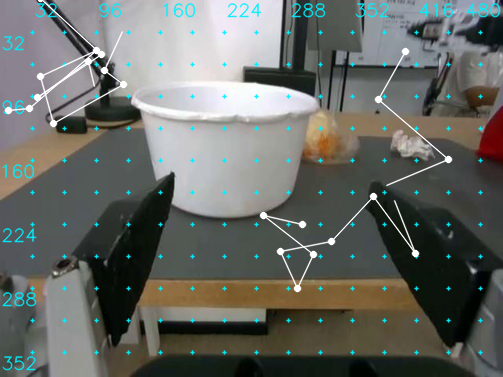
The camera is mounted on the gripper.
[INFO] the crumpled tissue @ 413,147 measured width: 41 mm
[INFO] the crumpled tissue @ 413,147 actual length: 88 mm
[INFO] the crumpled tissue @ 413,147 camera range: 468 mm
